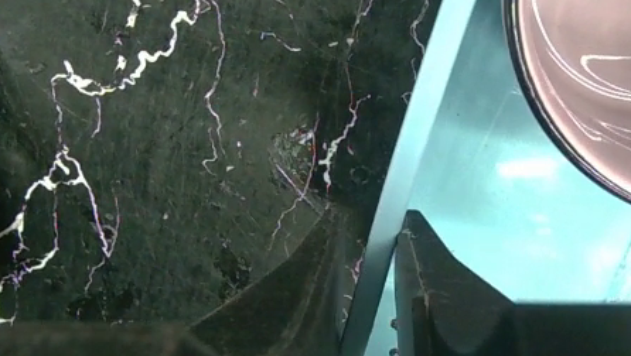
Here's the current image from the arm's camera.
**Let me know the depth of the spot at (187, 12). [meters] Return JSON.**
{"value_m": 0.196}

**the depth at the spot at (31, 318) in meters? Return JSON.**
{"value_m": 0.240}

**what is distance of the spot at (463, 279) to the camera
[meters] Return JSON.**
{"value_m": 0.096}

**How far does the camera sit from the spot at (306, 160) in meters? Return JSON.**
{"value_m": 0.208}

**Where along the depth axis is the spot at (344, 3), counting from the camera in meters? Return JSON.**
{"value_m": 0.190}

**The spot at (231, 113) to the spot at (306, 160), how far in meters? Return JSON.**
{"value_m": 0.029}

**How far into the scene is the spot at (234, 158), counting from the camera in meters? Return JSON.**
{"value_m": 0.211}

